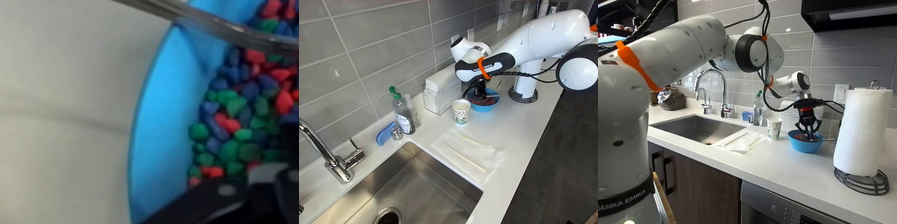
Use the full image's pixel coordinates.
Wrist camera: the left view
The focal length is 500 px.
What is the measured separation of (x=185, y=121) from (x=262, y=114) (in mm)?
28

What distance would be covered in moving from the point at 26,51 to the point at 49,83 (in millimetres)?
21

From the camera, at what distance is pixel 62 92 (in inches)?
9.92

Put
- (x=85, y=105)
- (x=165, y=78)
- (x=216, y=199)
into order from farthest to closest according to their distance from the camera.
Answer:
(x=85, y=105)
(x=165, y=78)
(x=216, y=199)

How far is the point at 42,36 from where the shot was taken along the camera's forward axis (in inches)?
10.10

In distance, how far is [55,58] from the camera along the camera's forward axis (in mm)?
254

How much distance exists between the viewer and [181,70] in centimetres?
16.9

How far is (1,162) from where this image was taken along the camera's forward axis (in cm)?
26.4

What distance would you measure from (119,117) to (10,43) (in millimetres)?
70

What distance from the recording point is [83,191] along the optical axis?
0.809 ft

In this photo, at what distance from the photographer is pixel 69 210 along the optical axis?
0.249 metres

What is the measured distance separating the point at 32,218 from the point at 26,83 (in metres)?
0.067

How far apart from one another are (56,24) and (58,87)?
0.031m

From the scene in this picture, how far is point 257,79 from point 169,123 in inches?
1.40

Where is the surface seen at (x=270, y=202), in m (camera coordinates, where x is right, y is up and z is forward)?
(0.030, -0.023, 0.122)

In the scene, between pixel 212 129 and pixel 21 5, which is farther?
pixel 21 5

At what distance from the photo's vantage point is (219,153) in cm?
17.7

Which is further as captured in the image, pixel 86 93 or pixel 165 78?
pixel 86 93

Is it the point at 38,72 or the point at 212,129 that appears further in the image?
the point at 38,72

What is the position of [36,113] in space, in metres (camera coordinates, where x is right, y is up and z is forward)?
(-0.054, -0.001, 0.257)

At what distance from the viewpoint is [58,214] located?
251 mm

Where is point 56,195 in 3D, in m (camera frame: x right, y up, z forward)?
(-0.044, -0.041, 0.252)

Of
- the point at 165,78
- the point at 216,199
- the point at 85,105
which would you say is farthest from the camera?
the point at 85,105
